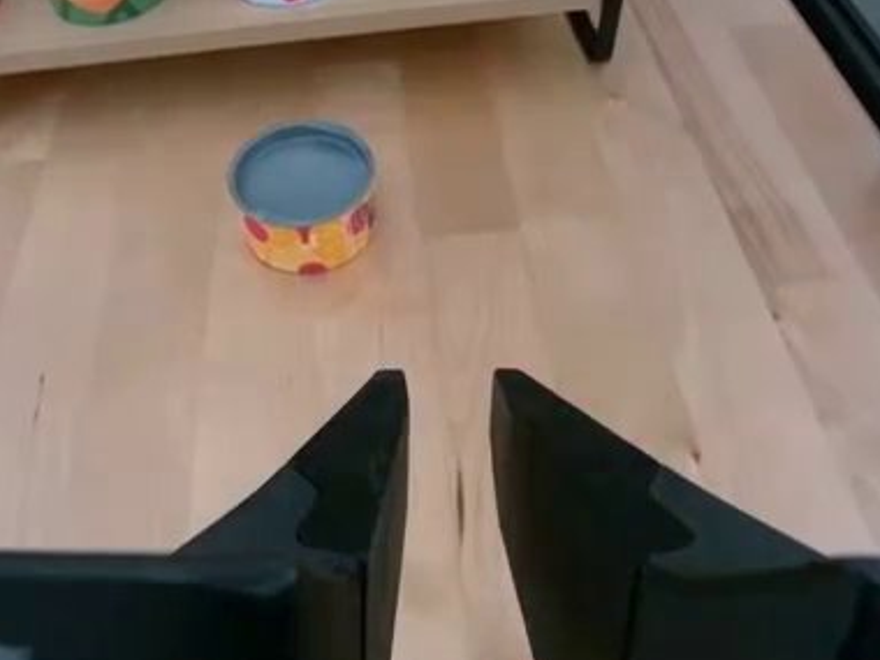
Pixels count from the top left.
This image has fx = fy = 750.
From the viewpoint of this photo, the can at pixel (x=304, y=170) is 34.4 centimetres away.
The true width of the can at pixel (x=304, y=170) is 6.1 centimetres.
